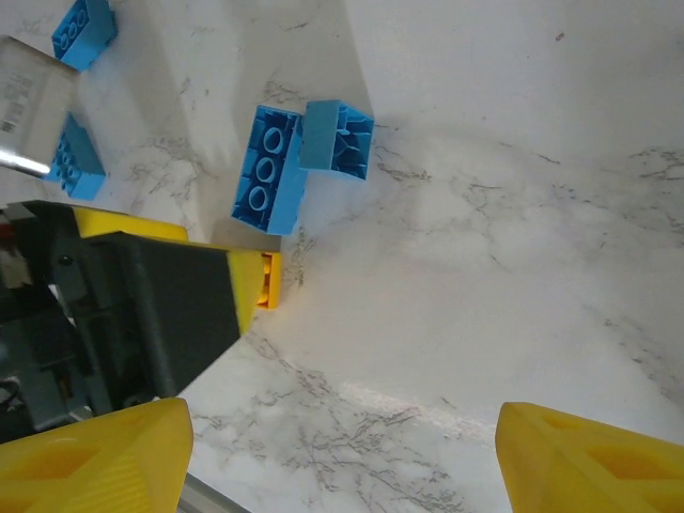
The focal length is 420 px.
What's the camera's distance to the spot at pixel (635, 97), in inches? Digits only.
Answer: 6.0
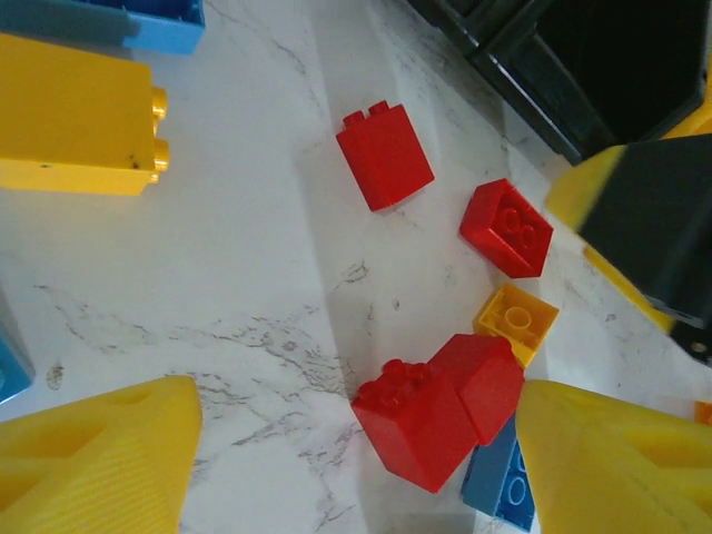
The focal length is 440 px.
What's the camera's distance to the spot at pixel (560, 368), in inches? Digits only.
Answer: 10.9
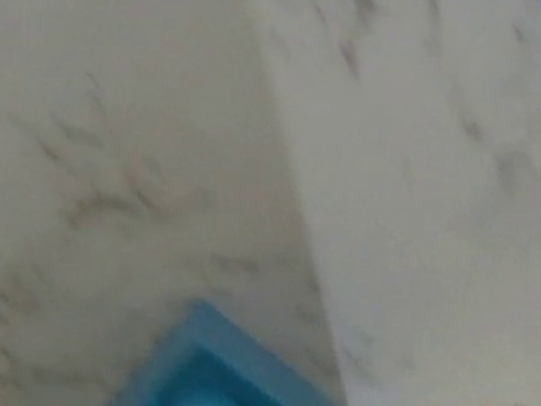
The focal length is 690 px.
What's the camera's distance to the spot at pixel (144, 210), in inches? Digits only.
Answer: 3.9
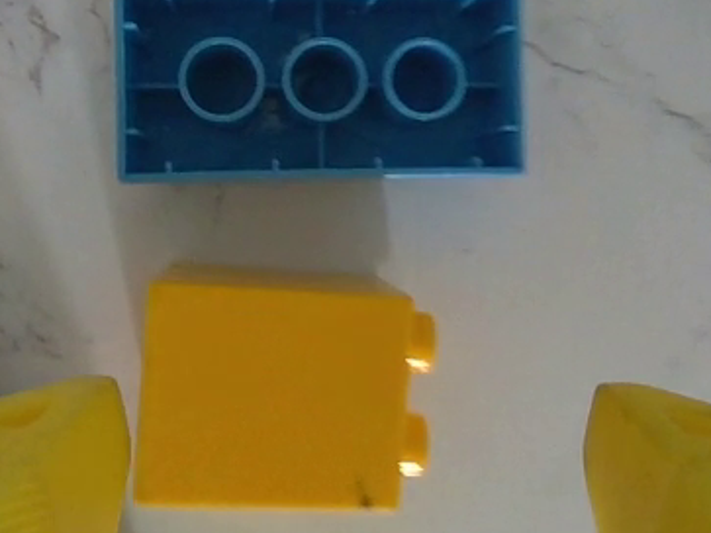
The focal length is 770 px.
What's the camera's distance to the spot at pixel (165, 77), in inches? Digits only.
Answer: 4.8
